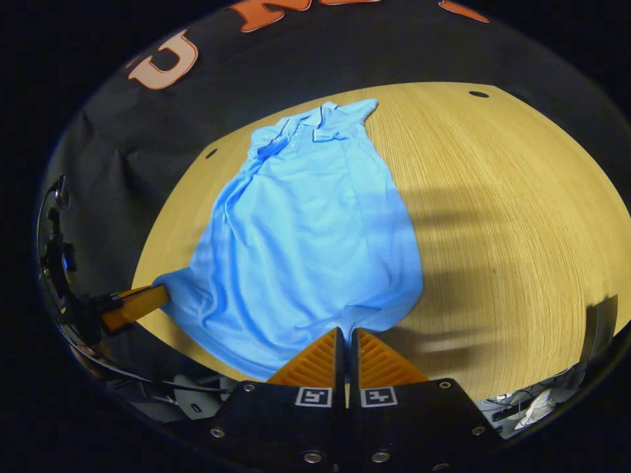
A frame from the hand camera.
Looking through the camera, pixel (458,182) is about 0.187 meters away.
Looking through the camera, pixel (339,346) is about 0.110 meters away.
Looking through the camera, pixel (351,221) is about 0.216 meters away.
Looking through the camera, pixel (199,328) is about 0.214 meters away.
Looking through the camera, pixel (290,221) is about 0.250 meters away.
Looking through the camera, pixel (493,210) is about 0.153 meters away.
